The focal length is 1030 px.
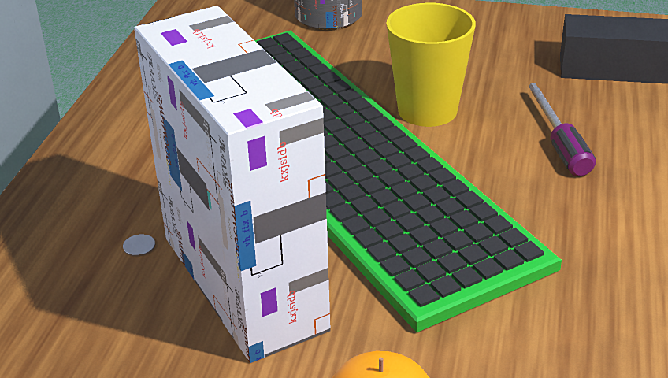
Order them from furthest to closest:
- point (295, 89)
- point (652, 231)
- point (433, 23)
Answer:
point (433, 23) > point (652, 231) > point (295, 89)

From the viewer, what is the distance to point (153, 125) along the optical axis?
746 millimetres

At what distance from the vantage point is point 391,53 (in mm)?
922

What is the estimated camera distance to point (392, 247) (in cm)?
78.5

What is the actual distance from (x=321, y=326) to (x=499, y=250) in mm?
151

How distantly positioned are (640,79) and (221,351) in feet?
1.700

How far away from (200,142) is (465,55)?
0.340m

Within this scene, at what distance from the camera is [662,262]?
78.6 cm

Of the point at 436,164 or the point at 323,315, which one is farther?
the point at 436,164

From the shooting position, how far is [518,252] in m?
0.774

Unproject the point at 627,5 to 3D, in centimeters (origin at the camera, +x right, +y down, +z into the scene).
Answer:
(80.0, -50.1, 280.8)

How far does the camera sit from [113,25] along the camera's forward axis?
277.7cm

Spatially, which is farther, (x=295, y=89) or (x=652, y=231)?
(x=652, y=231)

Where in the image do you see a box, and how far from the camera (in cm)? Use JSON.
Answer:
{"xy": [239, 177], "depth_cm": 61.8}

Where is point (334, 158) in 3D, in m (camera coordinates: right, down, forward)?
(0.000, -0.026, 0.878)

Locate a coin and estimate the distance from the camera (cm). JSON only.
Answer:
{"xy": [139, 245], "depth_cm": 81.3}

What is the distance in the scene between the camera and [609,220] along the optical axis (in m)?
0.828

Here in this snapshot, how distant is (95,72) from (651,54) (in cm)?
183.2

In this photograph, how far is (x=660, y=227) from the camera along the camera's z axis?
2.691 ft
